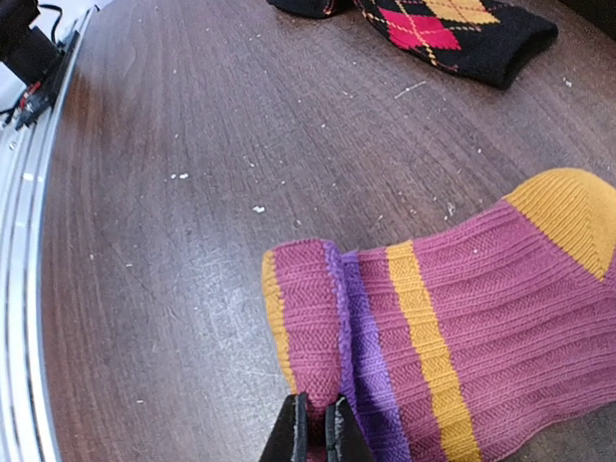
**Could you estimate how far the surface at (33, 330) is from the camera, in mm? Just the number.**
153

**The surface at (84, 80) or the surface at (265, 346): which one is farther away from the camera?**
surface at (84, 80)

**What's the camera's distance to the surface at (104, 28), in mm? Just the number.**
327

**What's the camera's distance to the surface at (198, 128), in mm? Just the number.**
172

